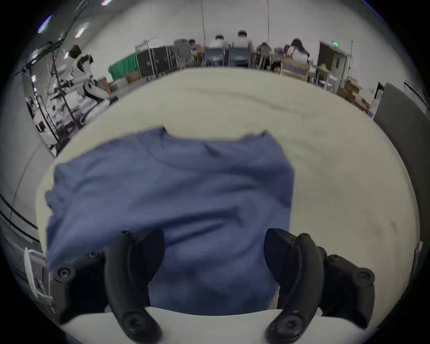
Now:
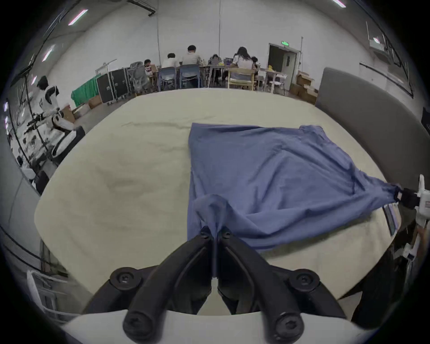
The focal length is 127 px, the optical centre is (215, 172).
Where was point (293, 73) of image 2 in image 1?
[342, 77]
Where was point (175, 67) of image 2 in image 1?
[223, 49]
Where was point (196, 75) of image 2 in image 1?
[246, 60]
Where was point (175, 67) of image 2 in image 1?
[224, 48]
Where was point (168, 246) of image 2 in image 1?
out of view
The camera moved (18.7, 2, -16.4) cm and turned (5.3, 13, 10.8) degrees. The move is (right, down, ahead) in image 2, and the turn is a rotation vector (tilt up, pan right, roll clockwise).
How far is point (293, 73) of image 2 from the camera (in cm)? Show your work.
Match in image 1: (342, 77)
Lens distortion: too large to triangulate
Depth by eye ≈ 408.7 cm
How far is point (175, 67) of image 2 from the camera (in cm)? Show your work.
Match in image 1: (224, 48)
Lens distortion: too large to triangulate
Depth by eye ≈ 227.2 cm
